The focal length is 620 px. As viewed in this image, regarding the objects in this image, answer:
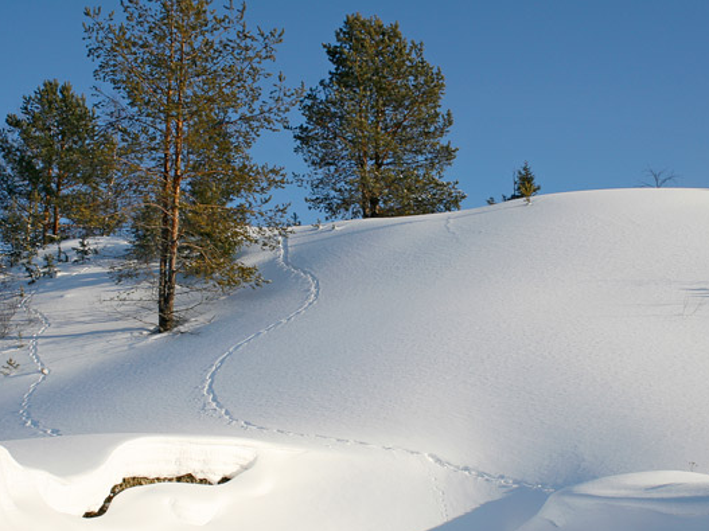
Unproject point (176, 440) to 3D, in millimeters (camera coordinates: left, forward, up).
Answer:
(1528, 5211, -1506)

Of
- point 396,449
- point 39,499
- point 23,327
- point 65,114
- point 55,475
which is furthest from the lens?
point 65,114

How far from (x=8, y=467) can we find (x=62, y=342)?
36.6 feet

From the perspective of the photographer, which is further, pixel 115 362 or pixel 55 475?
pixel 115 362

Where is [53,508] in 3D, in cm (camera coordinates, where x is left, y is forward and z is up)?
(173, 343, -140)

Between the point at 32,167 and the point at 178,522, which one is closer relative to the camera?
the point at 178,522

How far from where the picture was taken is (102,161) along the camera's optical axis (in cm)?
1277

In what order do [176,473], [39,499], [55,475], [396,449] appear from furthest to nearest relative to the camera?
[396,449]
[176,473]
[55,475]
[39,499]

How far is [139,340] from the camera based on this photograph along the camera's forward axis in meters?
13.2

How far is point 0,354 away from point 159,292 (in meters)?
3.69

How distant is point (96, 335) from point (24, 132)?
50.6 feet

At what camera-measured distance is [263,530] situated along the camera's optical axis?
457cm

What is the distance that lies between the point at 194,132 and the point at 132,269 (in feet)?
15.5

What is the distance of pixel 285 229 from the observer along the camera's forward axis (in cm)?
1462

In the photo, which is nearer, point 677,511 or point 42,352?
point 677,511

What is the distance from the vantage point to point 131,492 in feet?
14.2

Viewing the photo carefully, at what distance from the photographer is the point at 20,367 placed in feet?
40.0

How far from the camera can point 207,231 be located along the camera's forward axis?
545 inches

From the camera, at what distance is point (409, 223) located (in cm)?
1601

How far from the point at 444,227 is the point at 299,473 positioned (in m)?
10.4

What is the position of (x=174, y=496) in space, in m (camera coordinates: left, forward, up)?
(1.31, 4.40, -1.69)

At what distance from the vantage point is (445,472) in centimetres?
648

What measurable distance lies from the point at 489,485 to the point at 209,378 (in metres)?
5.50
